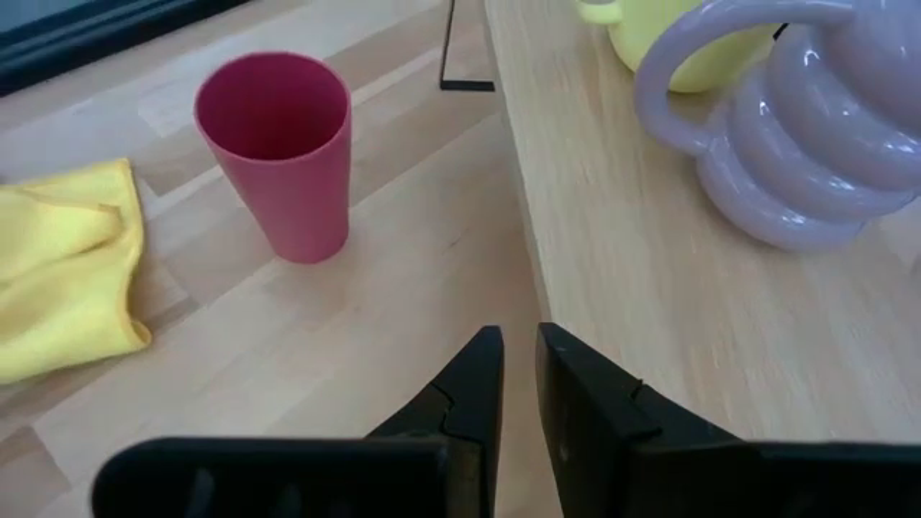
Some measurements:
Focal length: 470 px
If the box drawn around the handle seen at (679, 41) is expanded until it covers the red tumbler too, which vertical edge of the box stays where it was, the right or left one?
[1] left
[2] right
[2]
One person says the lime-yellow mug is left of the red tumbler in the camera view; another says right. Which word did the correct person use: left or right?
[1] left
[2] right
[2]
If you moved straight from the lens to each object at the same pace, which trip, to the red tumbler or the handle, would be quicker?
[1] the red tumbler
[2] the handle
[2]
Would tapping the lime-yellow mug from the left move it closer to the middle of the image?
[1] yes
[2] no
[2]
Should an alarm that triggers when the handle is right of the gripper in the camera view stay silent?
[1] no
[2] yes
[1]
